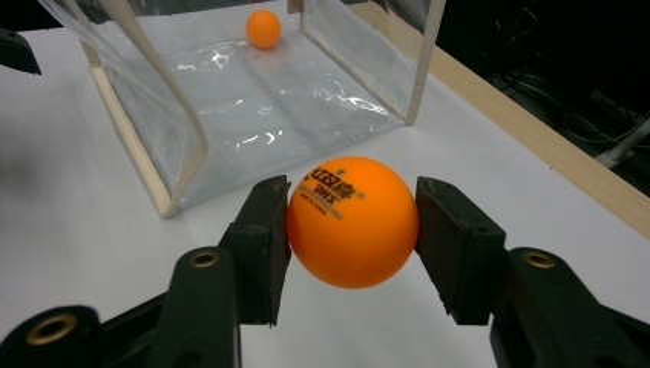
Edge to edge, the orange ball seen at (353,210) spans 0.032 m.
From the viewpoint of this photo, the orange ball seen at (353,210) is 0.071 m away.
